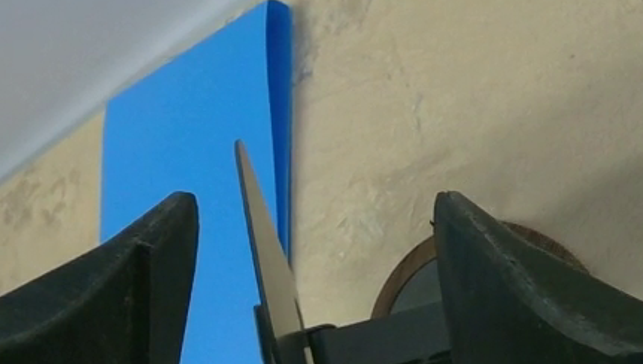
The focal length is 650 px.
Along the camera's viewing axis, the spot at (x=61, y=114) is 55 centimetres out.
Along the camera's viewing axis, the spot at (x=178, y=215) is 13 centimetres out.
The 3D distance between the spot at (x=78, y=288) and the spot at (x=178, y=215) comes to 4 centimetres.
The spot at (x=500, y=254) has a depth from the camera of 10 centimetres.
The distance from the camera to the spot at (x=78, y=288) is 9 centimetres.
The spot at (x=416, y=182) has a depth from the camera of 27 centimetres.
